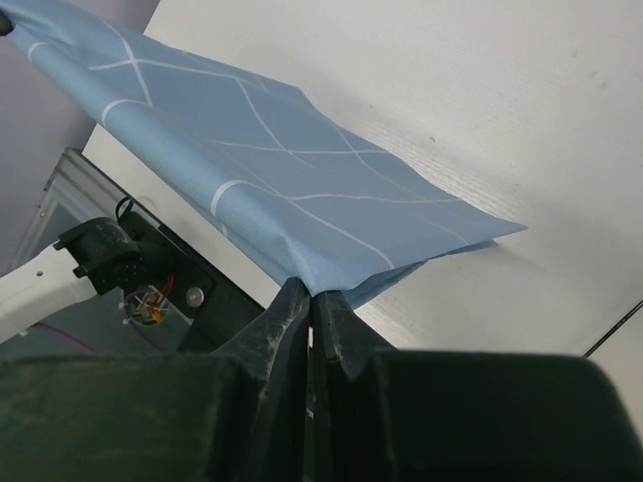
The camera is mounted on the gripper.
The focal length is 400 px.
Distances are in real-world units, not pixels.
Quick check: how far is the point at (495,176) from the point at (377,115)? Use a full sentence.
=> Going straight from the point at (495,176) to the point at (377,115) covers 0.161 m.
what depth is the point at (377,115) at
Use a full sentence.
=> The point at (377,115) is at a depth of 0.498 m.
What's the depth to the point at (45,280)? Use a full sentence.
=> The distance between the lens and the point at (45,280) is 0.441 m.
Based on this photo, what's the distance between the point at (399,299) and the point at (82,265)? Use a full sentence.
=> The straight-line distance between the point at (399,299) and the point at (82,265) is 0.376 m.
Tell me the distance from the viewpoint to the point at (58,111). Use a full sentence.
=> The z-distance from the camera to the point at (58,111) is 0.648 m.
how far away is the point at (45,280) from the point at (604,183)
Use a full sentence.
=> Taking depth into account, the point at (604,183) and the point at (45,280) are 0.616 m apart.
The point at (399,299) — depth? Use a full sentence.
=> From the lens, the point at (399,299) is about 0.475 m away.
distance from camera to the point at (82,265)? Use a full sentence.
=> The camera depth at the point at (82,265) is 0.457 m.
